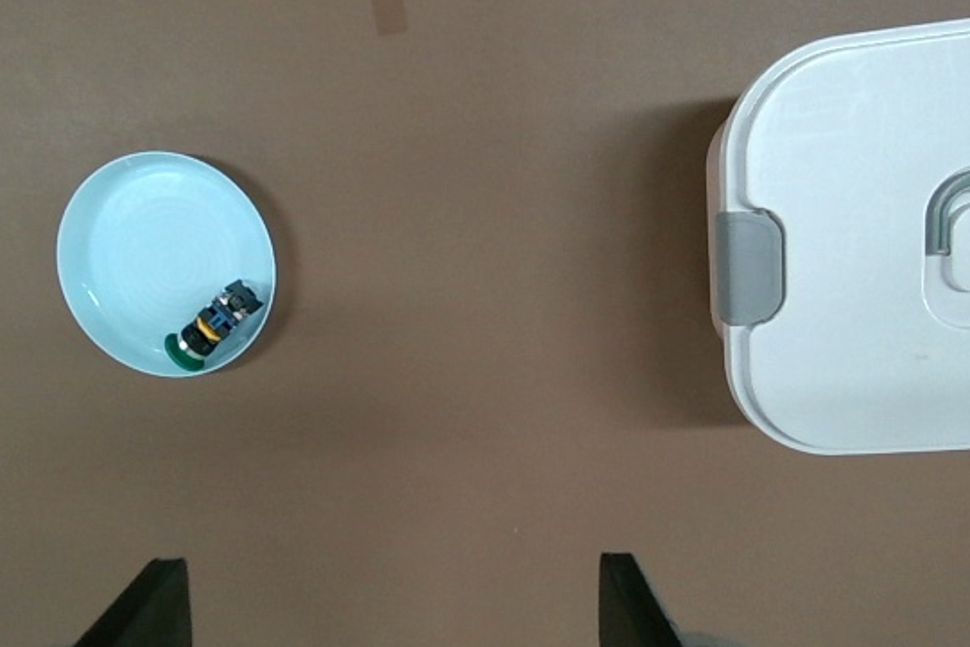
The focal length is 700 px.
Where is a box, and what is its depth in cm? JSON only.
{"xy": [868, 316], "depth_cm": 38.7}
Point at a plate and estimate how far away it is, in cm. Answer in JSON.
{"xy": [133, 244], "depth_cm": 57.7}
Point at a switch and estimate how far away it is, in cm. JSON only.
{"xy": [216, 319], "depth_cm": 54.4}
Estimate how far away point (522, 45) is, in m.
0.521
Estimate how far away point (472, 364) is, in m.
0.573
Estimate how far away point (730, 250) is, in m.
0.385
